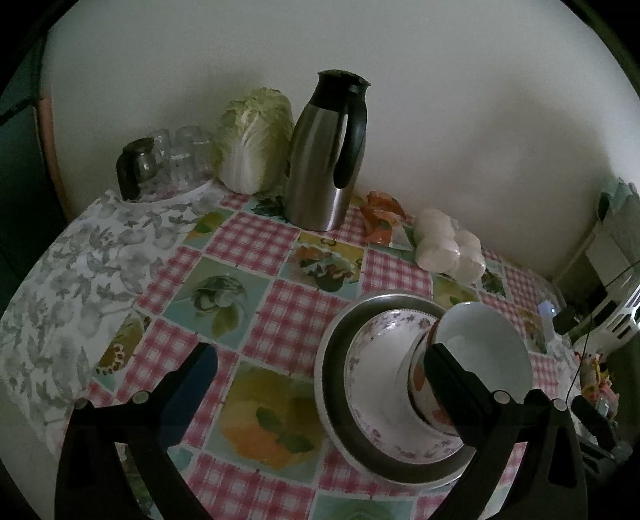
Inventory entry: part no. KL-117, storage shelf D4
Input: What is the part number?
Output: The part number is KL-117.
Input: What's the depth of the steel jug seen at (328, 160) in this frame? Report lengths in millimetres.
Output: 343
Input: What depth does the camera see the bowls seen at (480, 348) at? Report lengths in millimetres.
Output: 186
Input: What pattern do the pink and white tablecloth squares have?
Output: Gingham
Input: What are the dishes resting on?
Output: They are on a table covered with a patterned cloth.
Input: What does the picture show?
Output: A round table with a patterned cloth holds a cabbage, a steel jug, glassware and stacked dishes, with black gripper parts in the foreground.
